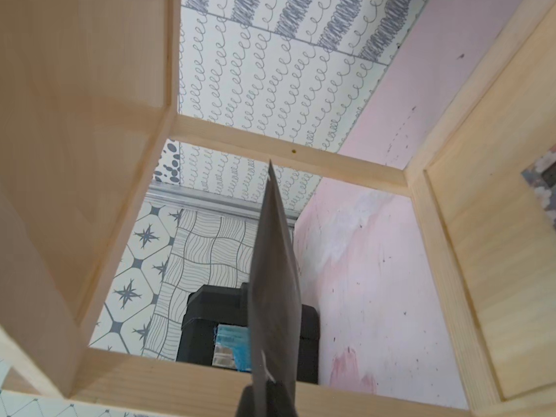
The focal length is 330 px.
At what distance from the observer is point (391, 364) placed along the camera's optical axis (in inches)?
10.99

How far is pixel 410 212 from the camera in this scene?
0.30 meters

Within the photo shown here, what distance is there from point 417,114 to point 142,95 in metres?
0.25

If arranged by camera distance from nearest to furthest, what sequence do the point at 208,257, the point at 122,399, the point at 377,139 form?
the point at 122,399
the point at 377,139
the point at 208,257

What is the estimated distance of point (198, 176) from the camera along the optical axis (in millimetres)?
682

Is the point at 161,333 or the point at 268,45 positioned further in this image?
the point at 161,333

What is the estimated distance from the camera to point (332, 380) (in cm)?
38.4

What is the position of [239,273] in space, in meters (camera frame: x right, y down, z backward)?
(-0.082, 0.127, -0.688)

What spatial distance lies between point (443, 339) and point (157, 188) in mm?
618

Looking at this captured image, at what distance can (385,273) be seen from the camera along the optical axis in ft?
1.05

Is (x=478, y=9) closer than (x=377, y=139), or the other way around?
(x=478, y=9)

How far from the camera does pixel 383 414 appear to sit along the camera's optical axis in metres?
0.15

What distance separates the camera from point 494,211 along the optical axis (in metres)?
0.18

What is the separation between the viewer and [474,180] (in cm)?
19.9

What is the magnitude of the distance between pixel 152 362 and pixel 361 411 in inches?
3.76

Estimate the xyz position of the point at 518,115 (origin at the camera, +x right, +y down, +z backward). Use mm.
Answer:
(124, -45, -179)

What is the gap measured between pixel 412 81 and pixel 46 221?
0.34 metres

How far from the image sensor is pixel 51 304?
94 mm

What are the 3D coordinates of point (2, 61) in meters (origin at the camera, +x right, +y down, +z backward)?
(-0.055, -0.027, -0.063)

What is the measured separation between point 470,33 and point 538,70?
113mm

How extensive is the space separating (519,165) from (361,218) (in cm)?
22.4

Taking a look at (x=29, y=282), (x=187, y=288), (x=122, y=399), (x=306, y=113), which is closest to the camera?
(x=29, y=282)

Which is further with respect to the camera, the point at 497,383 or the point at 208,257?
the point at 208,257
